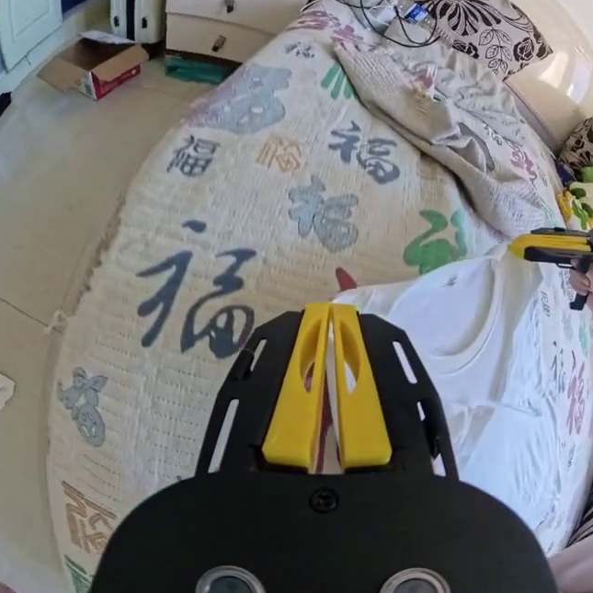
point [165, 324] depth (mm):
240
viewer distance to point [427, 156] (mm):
399
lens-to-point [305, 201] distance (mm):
310
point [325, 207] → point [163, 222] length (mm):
196
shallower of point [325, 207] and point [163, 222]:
point [163, 222]
